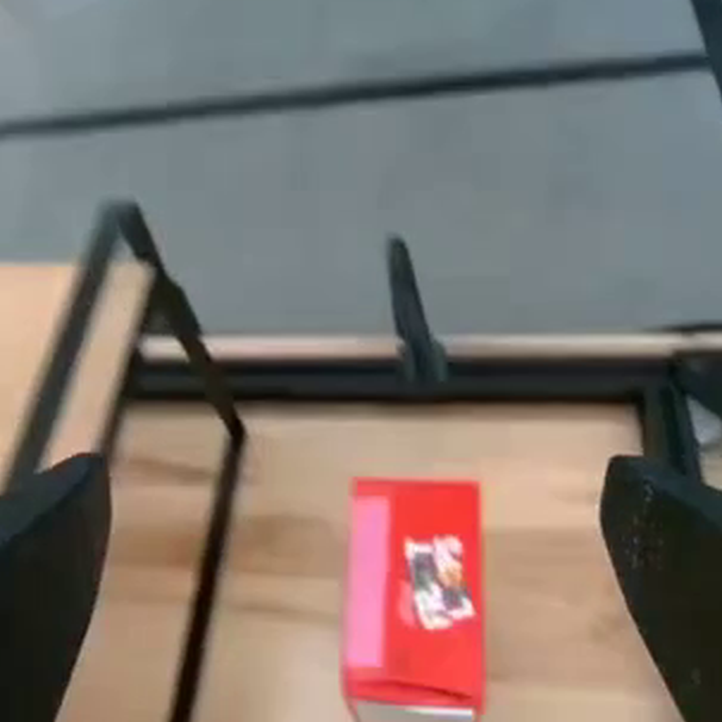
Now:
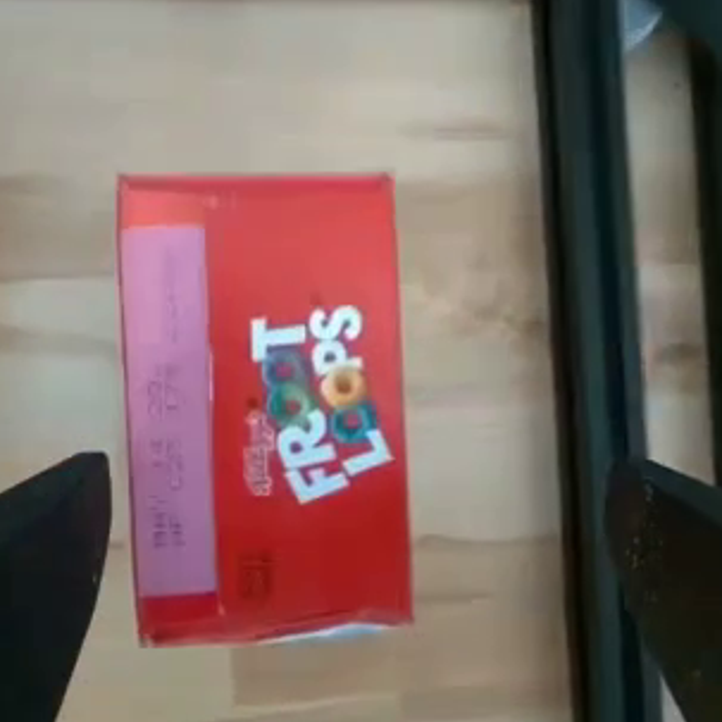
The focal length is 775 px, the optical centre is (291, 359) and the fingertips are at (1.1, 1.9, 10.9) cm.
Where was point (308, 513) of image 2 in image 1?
[430, 635]
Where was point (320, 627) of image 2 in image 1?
[438, 705]
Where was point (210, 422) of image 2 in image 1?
[384, 585]
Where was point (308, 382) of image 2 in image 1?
[432, 571]
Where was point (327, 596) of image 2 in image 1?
[438, 679]
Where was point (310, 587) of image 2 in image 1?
[429, 673]
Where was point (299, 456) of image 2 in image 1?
[425, 605]
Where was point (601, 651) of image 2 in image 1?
out of view
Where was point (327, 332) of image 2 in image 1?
[443, 548]
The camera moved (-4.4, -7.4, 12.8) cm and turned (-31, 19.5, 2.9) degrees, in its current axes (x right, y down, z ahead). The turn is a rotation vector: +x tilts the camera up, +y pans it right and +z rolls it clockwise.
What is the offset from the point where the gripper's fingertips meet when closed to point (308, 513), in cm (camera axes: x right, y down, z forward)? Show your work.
Match in image 1: (430, 635)
Lens distortion: small
With the camera's turn undone = (430, 635) rotated by (31, -19.5, -2.9) degrees = (159, 198)
Shift in y = 198 - 513 = -315 px
Pixels from centre = 198 - 359 = -161 px
Depth = (focal length * move down - pixels from centre * move ahead) / shift = (775 * (-7.4) - (-161) * 12.8) / (-315) = (-5735 - (-2060.8)) / (-315) = -3674.2 / (-315) = 11.7 cm
Right of the camera = (x - centre x) * depth / focal length = (308 - 291) * 11.7 / 775 = 0.3 cm
Down from the camera = (y - centre y) * depth / focal length = (513 - 359) * 11.7 / 775 = 2.3 cm
From the fingertips = (right, down, depth) - fingertips = (0.3, 2.3, 11.7) - (1.1, 1.9, 10.9) = (-0.8, 0.4, 0.8) cm
Between the fingers? maybe
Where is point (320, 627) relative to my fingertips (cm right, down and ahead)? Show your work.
Match in image 1: (438, 705)
Lens distortion: small
With the camera's turn undone = (438, 705) rotated by (31, -19.5, -2.9) degrees = (170, 260)
Shift in y = 260 - 627 = -367 px
Pixels from centre = 260 - 359 = -99 px
Depth = (focal length * move down - pixels from centre * move ahead) / shift = (775 * (-7.4) - (-99) * 12.8) / (-367) = (-5735 - (-1267.2)) / (-367) = -4467.8 / (-367) = 12.2 cm
Right of the camera = (x - centre x) * depth / focal length = (320 - 291) * 12.2 / 775 = 0.5 cm
Down from the camera = (y - centre y) * depth / focal length = (627 - 359) * 12.2 / 775 = 4.2 cm
From the fingertips = (right, down, depth) - fingertips = (0.5, 4.2, 12.2) - (1.1, 1.9, 10.9) = (-0.6, 2.3, 1.3) cm
Between the fingers? no
